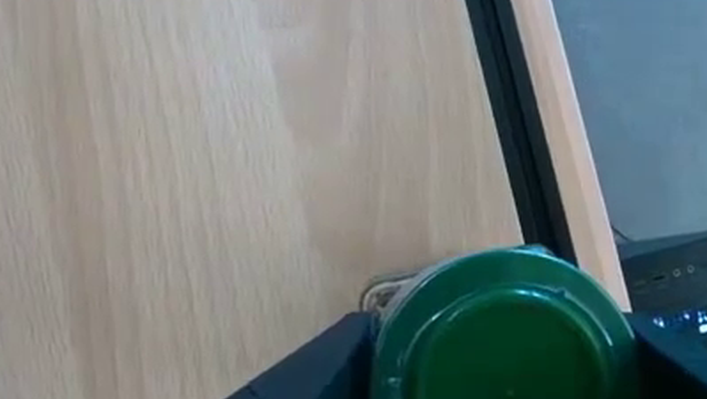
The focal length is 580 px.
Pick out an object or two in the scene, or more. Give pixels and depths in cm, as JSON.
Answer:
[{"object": "green-capped spice jar", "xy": [505, 387], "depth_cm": 8.3}]

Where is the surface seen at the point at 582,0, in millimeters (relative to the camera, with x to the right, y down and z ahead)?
(411, -357, 1000)

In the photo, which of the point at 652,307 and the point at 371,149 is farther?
the point at 652,307

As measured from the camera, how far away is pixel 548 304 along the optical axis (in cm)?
8.3

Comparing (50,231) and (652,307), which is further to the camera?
(652,307)

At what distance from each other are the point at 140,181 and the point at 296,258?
59 mm

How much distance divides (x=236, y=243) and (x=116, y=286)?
42mm

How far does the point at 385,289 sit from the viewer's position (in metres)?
0.19

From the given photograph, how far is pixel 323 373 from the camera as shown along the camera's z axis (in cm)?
7.9

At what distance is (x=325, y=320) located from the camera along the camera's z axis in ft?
0.63

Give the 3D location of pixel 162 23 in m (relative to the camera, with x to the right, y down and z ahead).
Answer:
(-0.064, -0.060, 0.213)

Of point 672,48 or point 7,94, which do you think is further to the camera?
point 672,48

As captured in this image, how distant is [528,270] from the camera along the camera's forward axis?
0.09m

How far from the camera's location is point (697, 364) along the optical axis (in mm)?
73

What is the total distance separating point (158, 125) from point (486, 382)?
0.523 feet

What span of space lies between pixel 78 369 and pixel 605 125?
95.2 centimetres

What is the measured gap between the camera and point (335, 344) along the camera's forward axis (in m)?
0.09

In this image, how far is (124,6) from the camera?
215 millimetres
